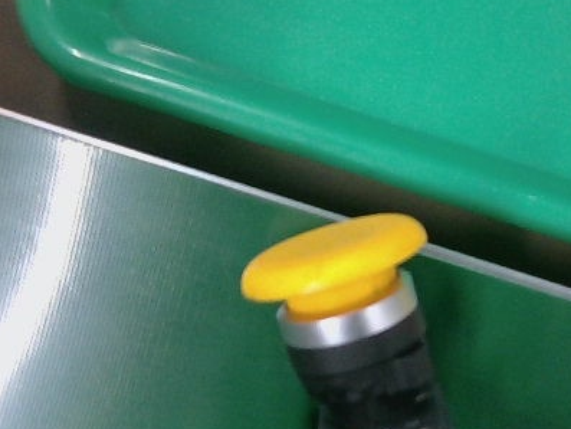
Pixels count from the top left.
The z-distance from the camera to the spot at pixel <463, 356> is 15.4 centimeters.
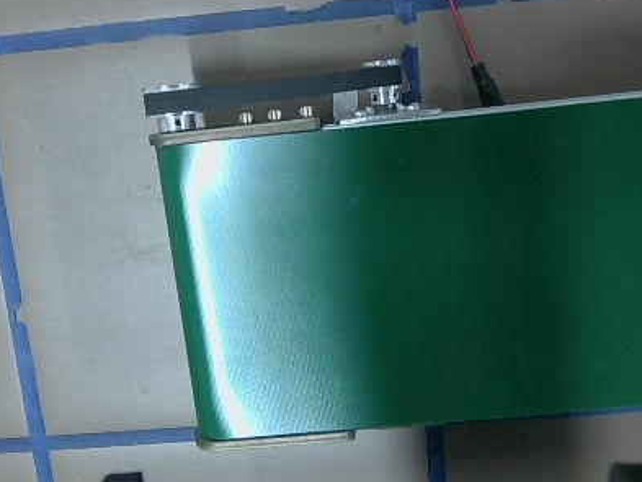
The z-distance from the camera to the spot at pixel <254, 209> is 35.6 centimeters.
